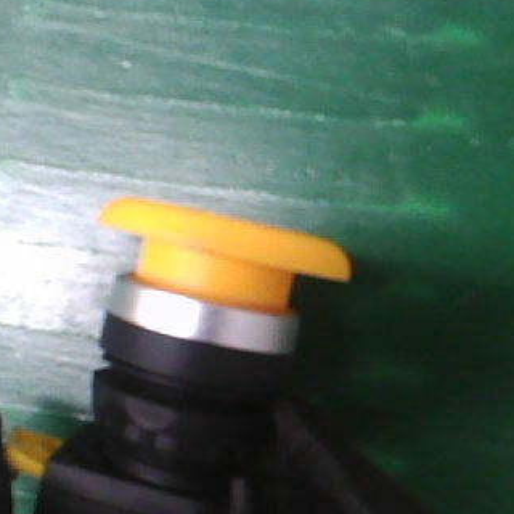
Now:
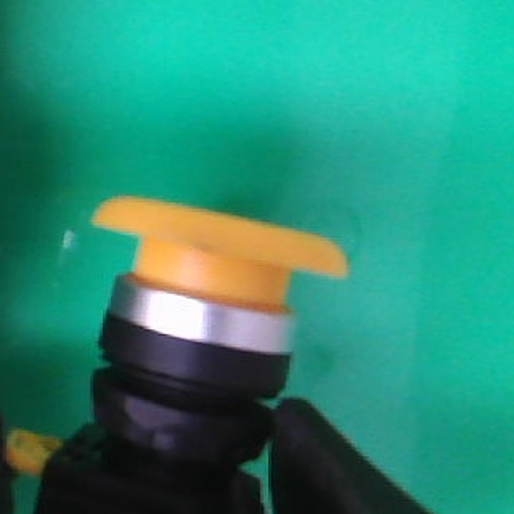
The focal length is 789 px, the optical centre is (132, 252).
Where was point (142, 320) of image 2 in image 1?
moved
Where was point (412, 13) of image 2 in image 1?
out of view
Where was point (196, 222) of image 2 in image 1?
moved
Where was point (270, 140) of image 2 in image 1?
out of view
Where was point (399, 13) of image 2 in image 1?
out of view
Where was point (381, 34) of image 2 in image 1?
out of view
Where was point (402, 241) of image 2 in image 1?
out of view
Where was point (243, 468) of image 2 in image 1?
on the gripper
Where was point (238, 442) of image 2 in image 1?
on the gripper
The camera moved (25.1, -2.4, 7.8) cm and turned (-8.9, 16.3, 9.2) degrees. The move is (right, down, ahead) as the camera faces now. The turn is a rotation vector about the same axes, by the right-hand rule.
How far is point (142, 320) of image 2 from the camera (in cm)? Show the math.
Match in image 1: it moved, so can't triangulate
Estimated depth ≈ 10.6 cm
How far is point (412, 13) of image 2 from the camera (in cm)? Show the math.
Match in image 1: out of view, so can't triangulate
Estimated depth ≈ 18.0 cm
